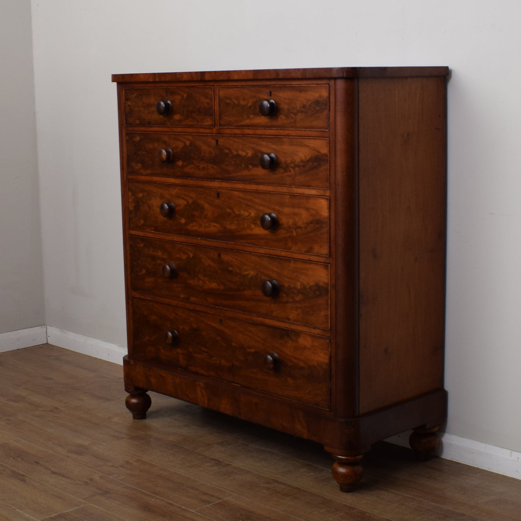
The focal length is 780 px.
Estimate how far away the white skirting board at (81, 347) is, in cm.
359.8
